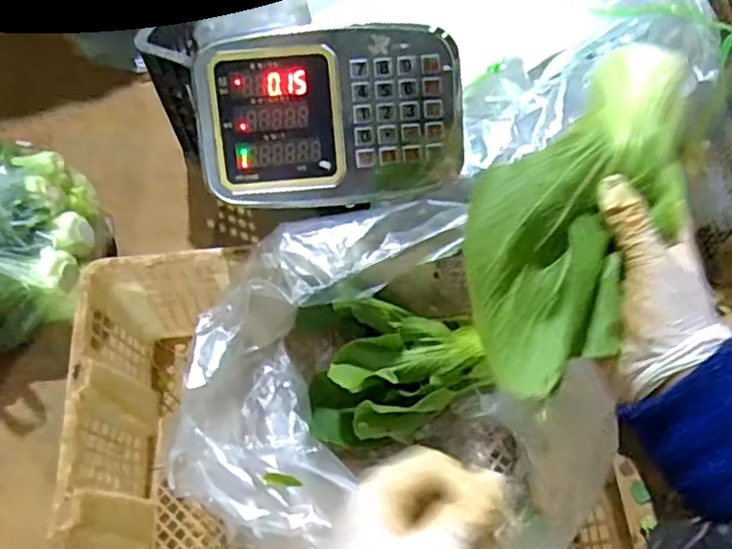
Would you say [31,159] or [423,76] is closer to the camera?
[423,76]

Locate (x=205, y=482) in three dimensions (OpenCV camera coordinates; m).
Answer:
(-0.138, 0.179, 0.558)

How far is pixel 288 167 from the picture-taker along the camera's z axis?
601mm

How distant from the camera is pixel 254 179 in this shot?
600mm

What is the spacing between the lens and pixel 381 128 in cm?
59.2

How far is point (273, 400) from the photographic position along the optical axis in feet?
2.05

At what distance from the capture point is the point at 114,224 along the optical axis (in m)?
0.93

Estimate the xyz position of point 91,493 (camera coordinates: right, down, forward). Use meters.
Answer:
(-0.235, 0.187, 0.557)

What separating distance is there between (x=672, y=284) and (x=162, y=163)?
0.81m

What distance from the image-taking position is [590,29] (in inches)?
29.23

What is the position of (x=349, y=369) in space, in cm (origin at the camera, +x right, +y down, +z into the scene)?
(-1.7, 9.6, 65.8)

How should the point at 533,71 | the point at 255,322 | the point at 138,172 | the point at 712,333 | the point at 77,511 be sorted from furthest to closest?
the point at 138,172 → the point at 533,71 → the point at 255,322 → the point at 77,511 → the point at 712,333

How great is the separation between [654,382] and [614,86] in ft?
0.56

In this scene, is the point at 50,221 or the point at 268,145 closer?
the point at 268,145

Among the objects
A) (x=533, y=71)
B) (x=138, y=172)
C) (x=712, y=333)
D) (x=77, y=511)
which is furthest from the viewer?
(x=138, y=172)

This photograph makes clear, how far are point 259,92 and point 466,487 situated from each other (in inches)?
16.19

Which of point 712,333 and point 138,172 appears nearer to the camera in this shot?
point 712,333

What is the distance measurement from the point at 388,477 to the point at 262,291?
1.018 ft

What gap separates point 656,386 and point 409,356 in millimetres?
358

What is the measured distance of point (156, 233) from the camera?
0.92 meters

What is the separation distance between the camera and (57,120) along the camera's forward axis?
997 millimetres

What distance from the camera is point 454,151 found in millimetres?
607

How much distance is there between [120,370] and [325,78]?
36.0cm
